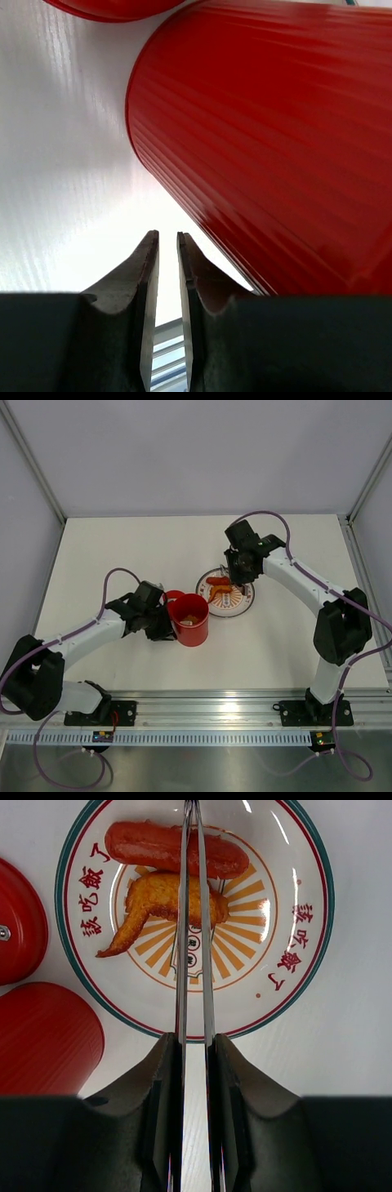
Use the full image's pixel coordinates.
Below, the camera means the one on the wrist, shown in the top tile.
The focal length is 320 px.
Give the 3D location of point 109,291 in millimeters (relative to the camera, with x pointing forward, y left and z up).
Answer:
(77, 22, -24)

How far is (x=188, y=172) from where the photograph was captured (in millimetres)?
114

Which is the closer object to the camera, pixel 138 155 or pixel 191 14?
pixel 191 14

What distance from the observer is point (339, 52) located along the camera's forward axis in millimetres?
83

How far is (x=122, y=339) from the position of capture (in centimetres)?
4.9

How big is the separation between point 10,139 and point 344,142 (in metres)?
0.14

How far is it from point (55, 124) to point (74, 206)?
1.86 inches

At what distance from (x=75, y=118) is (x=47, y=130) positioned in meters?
0.01

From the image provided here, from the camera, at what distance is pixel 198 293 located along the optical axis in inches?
3.05

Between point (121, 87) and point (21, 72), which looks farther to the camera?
point (121, 87)

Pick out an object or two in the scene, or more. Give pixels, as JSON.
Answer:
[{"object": "lid", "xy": [112, 6]}]

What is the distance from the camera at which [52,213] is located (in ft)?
0.55

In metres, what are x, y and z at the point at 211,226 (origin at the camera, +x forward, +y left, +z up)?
(0.111, -0.005, -0.011)

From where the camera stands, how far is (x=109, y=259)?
204mm

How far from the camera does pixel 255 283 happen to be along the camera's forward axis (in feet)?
0.32

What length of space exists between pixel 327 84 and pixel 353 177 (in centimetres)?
2.6

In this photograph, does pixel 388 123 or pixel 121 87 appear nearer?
pixel 388 123

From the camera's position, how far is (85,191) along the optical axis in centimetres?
17.1
